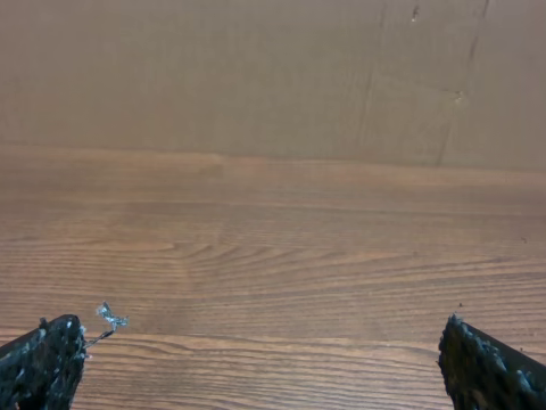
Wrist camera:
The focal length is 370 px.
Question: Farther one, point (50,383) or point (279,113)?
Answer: point (279,113)

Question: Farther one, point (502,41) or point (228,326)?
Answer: point (502,41)

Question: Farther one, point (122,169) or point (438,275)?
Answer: point (122,169)

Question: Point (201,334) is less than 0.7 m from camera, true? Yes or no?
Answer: yes

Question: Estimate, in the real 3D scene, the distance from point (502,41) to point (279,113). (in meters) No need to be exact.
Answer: 0.35

